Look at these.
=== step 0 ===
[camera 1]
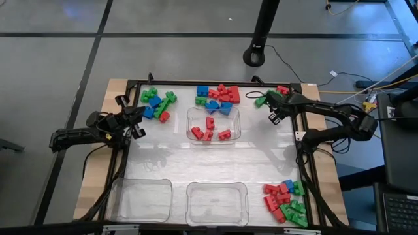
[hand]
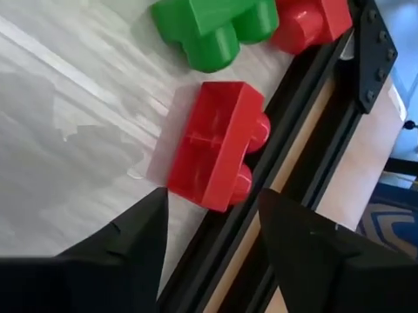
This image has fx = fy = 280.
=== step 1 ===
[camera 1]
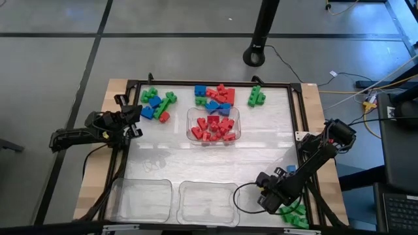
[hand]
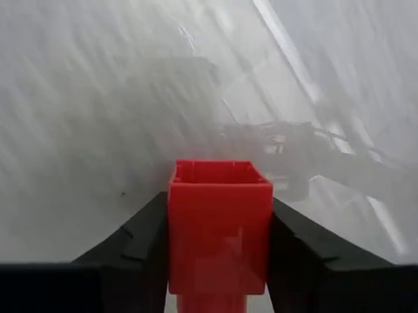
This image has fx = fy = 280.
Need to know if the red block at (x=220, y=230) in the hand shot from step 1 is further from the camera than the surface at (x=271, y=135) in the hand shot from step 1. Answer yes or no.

No.

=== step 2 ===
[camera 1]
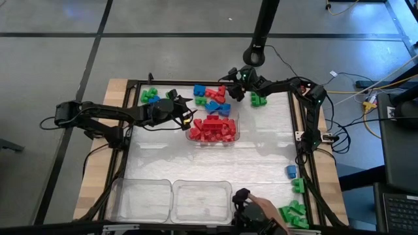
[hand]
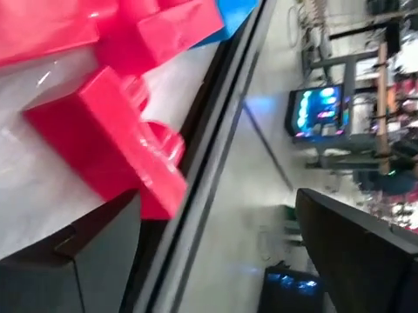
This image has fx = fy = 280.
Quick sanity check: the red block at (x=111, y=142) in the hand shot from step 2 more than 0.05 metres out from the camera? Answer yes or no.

Yes.

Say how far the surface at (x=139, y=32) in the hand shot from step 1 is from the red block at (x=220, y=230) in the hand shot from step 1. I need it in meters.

0.079 metres.

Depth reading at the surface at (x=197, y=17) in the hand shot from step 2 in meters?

0.147 metres.

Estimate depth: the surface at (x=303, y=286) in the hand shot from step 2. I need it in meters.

2.362 metres.

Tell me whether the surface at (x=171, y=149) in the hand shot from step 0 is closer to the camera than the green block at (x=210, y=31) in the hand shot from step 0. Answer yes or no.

No.

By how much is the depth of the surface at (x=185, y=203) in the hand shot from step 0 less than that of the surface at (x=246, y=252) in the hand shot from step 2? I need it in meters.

2.022 metres.

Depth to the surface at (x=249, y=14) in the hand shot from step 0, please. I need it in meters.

0.143 metres.

